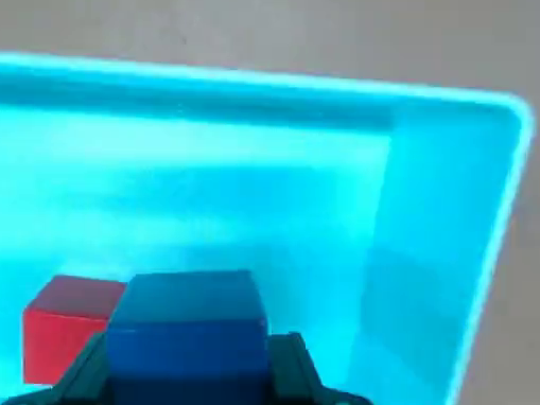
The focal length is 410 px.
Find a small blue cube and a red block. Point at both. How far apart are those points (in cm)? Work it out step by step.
Small blue cube: at (186, 336), depth ≈ 11.1 cm
Red block: at (73, 309), depth ≈ 23.2 cm
Offset in the image plane ≈ 7.7 cm
Depth offset = 23.2 - 11.1 = 12.1 cm
Distance = √(offset in the image plane² + depth offset²) = √(7.7² + 12.1²) = 14.3 cm
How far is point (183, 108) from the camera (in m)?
0.244
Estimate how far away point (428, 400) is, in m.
0.204
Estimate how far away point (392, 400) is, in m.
0.237
